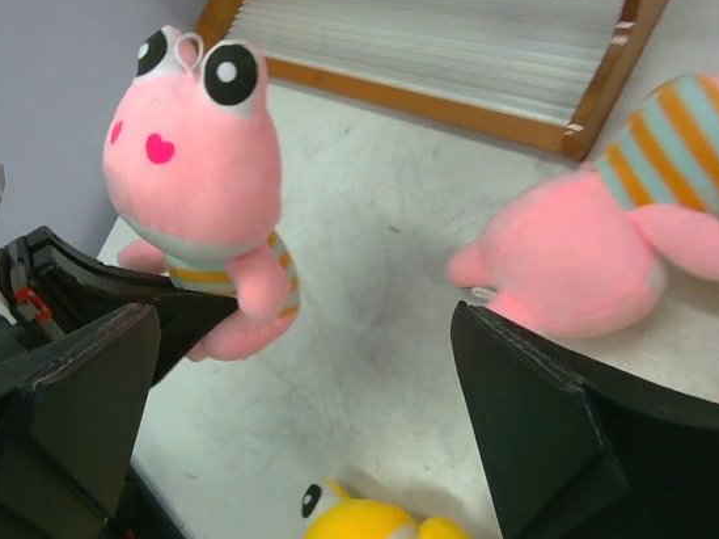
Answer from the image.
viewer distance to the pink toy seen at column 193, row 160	24.3 cm.
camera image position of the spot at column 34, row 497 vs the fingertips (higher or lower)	Lower.
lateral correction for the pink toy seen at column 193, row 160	Left 5.0 cm.
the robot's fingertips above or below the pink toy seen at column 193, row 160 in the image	Below.
